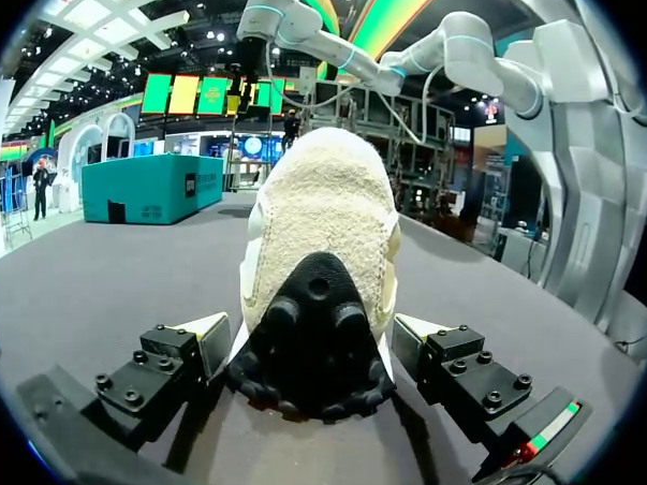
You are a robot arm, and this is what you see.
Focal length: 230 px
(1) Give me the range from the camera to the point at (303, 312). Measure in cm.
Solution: 6.4 centimeters
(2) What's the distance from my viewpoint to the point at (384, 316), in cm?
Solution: 8.1 centimeters
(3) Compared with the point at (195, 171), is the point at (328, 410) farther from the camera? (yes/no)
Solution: no
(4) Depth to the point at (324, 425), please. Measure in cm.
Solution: 8.1 centimeters
